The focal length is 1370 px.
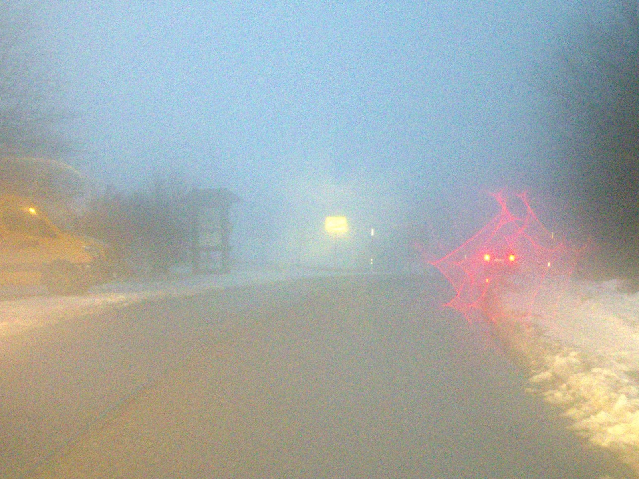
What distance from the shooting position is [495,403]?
11.6 meters

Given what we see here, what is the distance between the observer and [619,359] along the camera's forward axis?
14205 millimetres

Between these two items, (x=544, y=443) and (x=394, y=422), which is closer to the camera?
(x=544, y=443)

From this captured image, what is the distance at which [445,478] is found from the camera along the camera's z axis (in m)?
8.24

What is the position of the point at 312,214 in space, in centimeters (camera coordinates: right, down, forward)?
(-33, -114, 6365)

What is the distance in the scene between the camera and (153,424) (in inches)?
400

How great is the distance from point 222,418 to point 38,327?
31.6ft

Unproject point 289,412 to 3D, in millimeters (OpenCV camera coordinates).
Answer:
(-239, 1359, 10781)

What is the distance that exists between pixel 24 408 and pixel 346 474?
367 cm

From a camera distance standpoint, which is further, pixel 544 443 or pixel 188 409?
pixel 188 409

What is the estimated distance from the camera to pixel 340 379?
1306 centimetres

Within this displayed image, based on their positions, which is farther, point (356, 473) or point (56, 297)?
point (56, 297)

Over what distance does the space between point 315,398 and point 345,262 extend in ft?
170

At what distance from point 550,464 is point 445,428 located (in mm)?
1459

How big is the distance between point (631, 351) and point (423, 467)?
706 centimetres

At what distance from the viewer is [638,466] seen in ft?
28.8

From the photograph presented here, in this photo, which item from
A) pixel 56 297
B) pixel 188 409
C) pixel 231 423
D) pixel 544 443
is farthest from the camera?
pixel 56 297

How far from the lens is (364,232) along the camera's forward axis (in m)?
63.7

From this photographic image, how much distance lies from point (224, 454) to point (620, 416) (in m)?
3.08

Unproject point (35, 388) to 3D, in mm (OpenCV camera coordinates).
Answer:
(-2520, 1314, 12145)

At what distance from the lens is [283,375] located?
543 inches

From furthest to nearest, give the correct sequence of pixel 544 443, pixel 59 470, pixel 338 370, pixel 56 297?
pixel 56 297
pixel 338 370
pixel 544 443
pixel 59 470

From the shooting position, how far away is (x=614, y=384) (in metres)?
11.5
